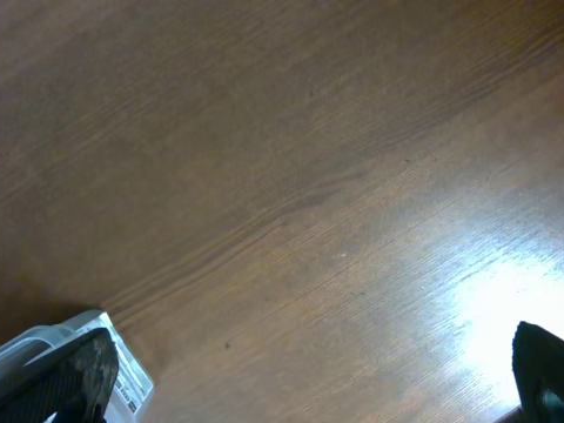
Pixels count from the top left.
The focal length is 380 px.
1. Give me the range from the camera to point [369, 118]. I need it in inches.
~15.5 inches
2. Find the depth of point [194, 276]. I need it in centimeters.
~40.0 centimeters
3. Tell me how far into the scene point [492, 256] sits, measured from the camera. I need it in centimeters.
~39.9 centimeters
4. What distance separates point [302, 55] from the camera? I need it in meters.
~0.391 meters
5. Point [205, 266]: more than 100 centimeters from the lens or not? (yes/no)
No
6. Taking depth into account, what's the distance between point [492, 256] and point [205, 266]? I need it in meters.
~0.307 meters
